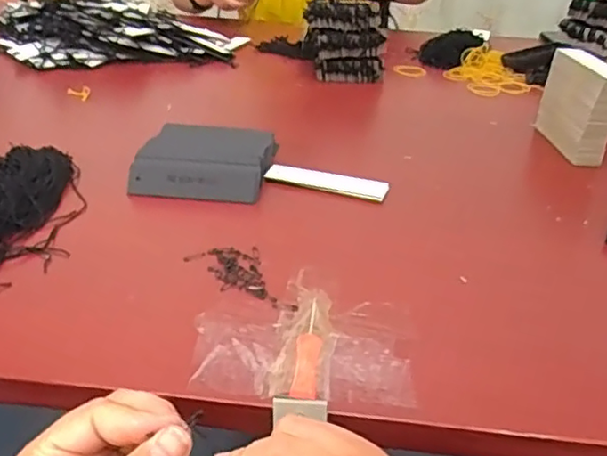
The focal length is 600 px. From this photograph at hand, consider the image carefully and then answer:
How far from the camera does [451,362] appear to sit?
15.98 inches

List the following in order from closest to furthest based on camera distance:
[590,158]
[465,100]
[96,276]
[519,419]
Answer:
[519,419], [96,276], [590,158], [465,100]

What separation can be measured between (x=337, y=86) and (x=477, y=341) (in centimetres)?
60.6

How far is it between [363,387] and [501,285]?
16.6 cm

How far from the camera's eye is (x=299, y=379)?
0.382m

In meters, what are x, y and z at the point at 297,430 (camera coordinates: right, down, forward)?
(-0.002, 0.087, 0.255)

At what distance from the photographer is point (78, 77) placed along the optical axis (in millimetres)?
949

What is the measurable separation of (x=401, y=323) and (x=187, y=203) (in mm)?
251

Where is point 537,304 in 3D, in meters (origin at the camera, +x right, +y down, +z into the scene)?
(0.180, 0.059, 0.459)

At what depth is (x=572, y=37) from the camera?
1041 millimetres

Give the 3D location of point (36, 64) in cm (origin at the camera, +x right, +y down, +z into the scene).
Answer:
(-41.3, -25.3, 92.4)

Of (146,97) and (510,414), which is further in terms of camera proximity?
(146,97)

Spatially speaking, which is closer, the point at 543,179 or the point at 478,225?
the point at 478,225

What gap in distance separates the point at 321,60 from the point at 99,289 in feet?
1.902

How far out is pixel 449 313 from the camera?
450 millimetres

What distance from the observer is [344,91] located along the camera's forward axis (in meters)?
0.943

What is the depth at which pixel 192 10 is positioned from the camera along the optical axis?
52.81 inches

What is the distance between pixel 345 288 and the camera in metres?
0.473

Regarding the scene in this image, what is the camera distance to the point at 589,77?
670 mm

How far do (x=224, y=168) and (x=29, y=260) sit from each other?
0.660 ft

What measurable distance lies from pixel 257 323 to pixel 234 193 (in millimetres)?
190

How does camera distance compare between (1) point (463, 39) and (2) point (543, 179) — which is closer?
(2) point (543, 179)

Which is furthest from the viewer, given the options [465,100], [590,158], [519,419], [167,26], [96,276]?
[167,26]
